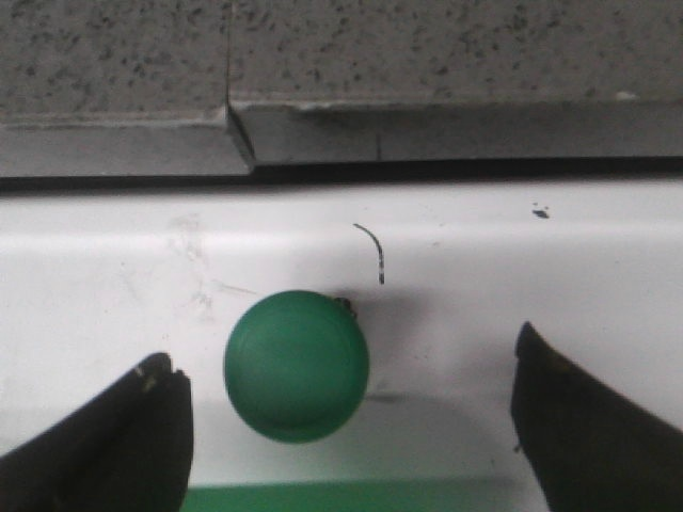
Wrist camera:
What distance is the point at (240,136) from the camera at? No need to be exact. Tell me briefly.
Maybe 15cm.
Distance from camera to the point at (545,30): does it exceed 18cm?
No
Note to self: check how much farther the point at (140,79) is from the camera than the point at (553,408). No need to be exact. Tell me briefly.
Estimated 4cm.
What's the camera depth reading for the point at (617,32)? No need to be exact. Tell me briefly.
Depth: 13cm.
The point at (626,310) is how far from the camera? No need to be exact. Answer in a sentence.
That's 21cm.
